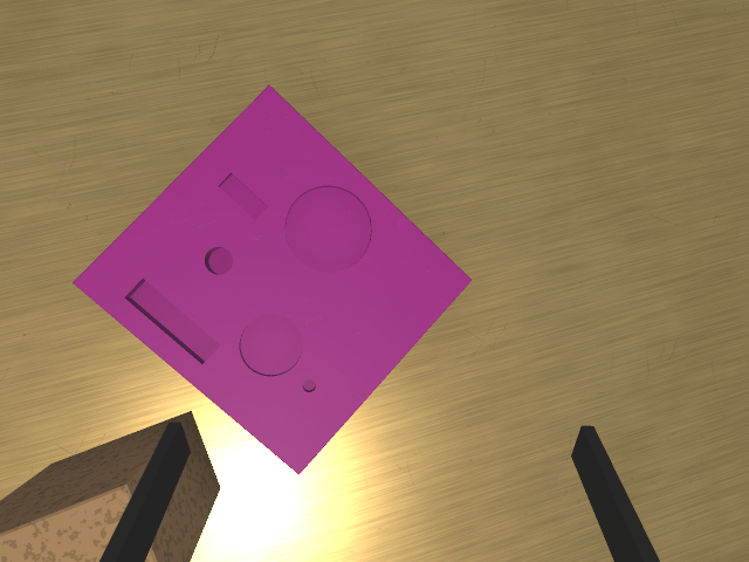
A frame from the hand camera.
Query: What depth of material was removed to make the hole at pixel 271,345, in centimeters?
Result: 0.3 centimetres.
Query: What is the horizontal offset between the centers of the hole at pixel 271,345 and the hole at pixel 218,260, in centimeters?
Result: 4.8 centimetres.
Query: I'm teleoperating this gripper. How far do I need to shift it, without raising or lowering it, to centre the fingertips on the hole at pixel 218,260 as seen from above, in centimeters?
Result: 7.6 centimetres.
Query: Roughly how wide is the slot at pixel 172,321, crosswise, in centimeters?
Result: 1.2 centimetres.
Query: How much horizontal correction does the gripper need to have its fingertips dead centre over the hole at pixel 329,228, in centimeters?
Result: 6.4 centimetres.
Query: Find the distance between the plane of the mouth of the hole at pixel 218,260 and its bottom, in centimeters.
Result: 1.0 centimetres.
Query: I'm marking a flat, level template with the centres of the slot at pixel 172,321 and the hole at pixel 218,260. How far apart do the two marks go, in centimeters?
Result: 3.6 centimetres.
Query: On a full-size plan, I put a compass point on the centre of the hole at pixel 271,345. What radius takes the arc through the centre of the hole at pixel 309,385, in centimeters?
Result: 2.7 centimetres.
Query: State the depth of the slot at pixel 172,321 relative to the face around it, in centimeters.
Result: 0.7 centimetres.
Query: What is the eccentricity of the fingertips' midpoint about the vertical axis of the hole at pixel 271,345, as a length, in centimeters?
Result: 3.6 centimetres.
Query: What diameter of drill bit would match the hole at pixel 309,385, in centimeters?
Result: 0.6 centimetres.
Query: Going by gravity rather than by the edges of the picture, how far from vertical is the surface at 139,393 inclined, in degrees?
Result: 90°.
